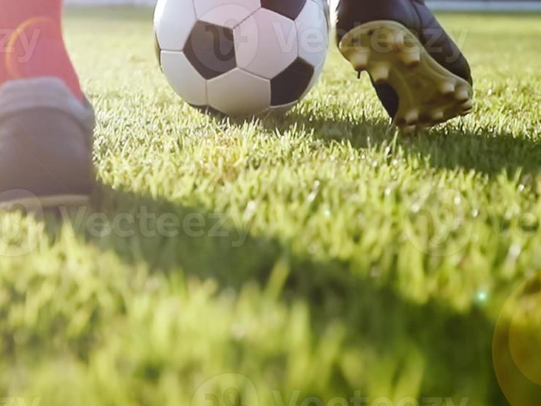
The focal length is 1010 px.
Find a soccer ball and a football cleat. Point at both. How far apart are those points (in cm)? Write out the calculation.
Soccer ball: pixel (240, 32), depth ~ 130.1 cm
Football cleat: pixel (397, 44), depth ~ 110.0 cm
Difference across the image ~ 19.6 cm
Depth difference = 130.1 - 110.0 = 20.1 cm
Straight-line distance = sqrt(difference across the image**2 + depth difference**2) = sqrt(19.6**2 + 20.1**2) = 28.1 cm
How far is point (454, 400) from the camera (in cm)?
71.8
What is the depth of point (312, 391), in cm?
72.0
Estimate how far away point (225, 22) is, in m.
1.306
